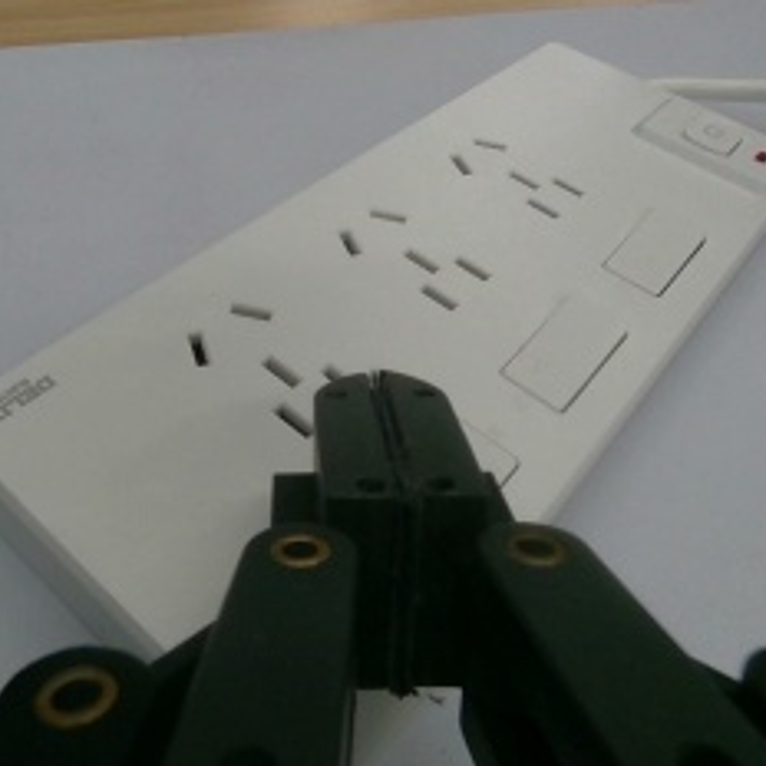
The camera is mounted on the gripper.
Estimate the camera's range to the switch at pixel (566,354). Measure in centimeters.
14.1 cm.
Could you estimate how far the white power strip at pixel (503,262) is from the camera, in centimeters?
It's roughly 15.6 cm from the lens.
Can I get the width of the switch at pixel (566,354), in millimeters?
About 14 mm across.
